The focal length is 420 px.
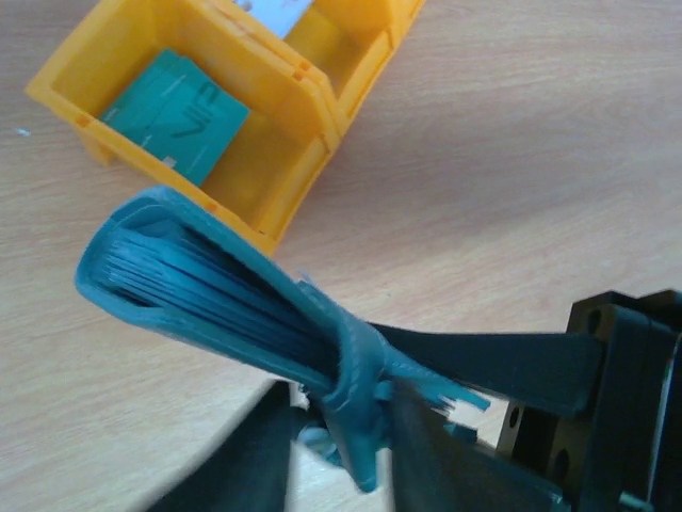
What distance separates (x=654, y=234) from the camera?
528mm

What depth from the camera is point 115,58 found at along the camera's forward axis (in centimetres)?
28.4

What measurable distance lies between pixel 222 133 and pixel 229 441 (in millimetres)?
301

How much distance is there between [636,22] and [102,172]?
67.1 centimetres

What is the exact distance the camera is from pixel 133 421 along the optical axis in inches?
12.14

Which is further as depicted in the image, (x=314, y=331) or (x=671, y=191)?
(x=671, y=191)

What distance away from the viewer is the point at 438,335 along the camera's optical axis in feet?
0.405

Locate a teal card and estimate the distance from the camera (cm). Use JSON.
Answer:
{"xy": [176, 115], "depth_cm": 31.9}

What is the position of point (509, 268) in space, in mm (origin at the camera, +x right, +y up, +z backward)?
(183, -16, -442)

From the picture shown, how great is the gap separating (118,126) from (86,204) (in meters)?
0.063

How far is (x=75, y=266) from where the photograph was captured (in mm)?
304

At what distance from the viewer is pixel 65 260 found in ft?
0.991

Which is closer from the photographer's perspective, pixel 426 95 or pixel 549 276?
pixel 426 95

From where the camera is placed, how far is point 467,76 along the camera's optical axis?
44.5cm

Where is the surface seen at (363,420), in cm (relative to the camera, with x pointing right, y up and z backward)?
(0.6, -4.0, -9.8)

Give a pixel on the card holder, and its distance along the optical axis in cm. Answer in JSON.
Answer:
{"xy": [203, 289], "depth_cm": 9.1}

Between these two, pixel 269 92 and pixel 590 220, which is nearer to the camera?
pixel 269 92

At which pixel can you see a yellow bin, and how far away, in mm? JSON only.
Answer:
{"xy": [288, 187], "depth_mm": 324}

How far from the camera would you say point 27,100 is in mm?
302

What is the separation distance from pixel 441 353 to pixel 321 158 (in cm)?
24.7
